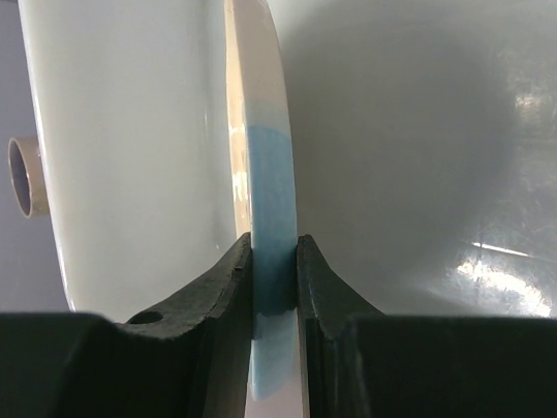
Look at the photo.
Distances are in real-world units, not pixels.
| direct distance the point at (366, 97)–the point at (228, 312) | 18cm |
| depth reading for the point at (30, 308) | 75cm |
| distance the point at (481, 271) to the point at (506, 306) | 2cm |
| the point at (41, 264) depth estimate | 75cm |
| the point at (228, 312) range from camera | 8cm |
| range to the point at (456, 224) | 20cm |
